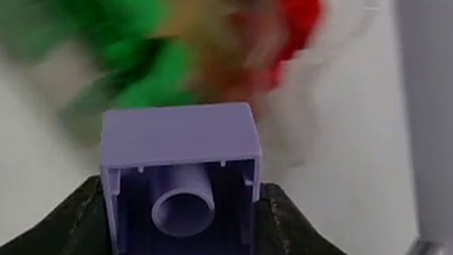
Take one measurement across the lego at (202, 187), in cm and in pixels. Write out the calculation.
Real span: about 3.2 cm
Edges: (104, 194), (259, 183)
Span in pixels = sqrt((259 - 104)^2 + (194 - 183)^2) = 155 px
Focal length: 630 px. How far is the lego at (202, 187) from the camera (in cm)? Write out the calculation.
Distance from the camera = focal length * real span / span in pixels = 630 * 3.2 / 155 = 13.0 cm
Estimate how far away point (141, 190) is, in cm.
13.7
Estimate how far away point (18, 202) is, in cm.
29.7
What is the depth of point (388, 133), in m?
0.637
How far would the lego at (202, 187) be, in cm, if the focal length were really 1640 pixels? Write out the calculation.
Distance from the camera = focal length * real span / span in pixels = 1640 * 3.2 / 155 = 33.9 cm
